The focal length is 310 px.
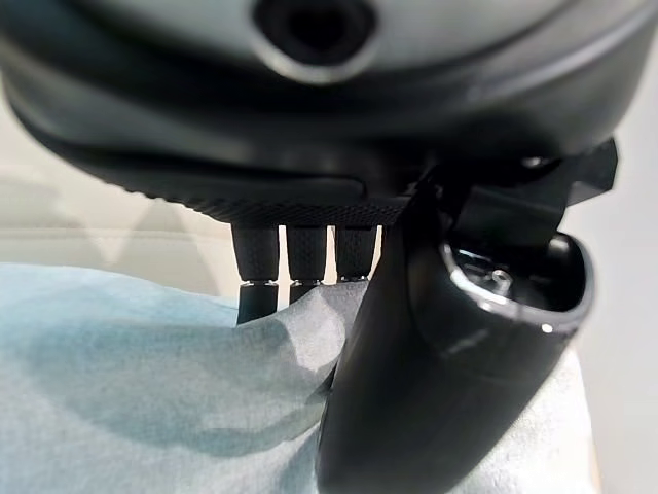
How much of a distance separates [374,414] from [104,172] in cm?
8.6

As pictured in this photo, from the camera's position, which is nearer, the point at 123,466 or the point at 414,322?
the point at 414,322

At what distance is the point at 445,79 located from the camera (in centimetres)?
5.0

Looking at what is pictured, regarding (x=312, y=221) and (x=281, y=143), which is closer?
(x=281, y=143)

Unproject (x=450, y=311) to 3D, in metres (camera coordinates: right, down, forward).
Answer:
(0.022, 0.011, 0.064)

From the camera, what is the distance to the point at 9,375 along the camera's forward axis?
4.08 inches

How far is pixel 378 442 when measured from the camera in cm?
9.0

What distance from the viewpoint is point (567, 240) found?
0.07 metres

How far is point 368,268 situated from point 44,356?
0.406ft

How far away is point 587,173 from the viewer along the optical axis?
2.67 inches

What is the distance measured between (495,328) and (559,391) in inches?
4.16

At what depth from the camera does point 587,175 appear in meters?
0.07

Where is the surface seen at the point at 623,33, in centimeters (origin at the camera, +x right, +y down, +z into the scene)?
(4.3, -3.4, 4.6)

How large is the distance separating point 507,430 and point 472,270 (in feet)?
0.15

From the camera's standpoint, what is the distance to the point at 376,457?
9.5 cm

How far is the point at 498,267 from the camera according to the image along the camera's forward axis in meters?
0.07

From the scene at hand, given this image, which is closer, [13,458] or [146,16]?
[146,16]
